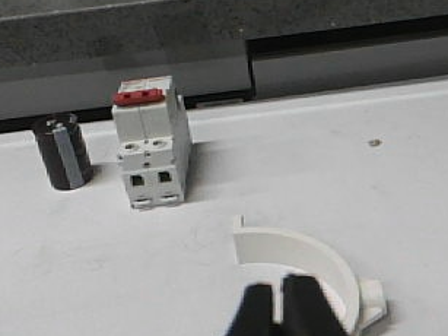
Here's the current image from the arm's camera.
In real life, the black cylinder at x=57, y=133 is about 50 millimeters long.
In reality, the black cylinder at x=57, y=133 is 28 millimeters wide.
